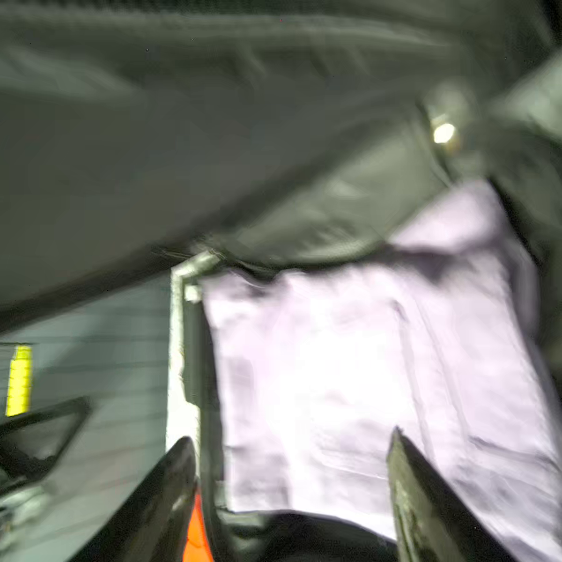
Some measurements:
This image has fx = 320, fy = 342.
1. How far do the fingertips need to slide left or right to match up with the jeans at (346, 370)?
(A) left: 5.2cm
(B) right: 5.2cm
B
2. remaining end effector advance to the jeans?
(A) 16.0cm
(B) 8.2cm
A
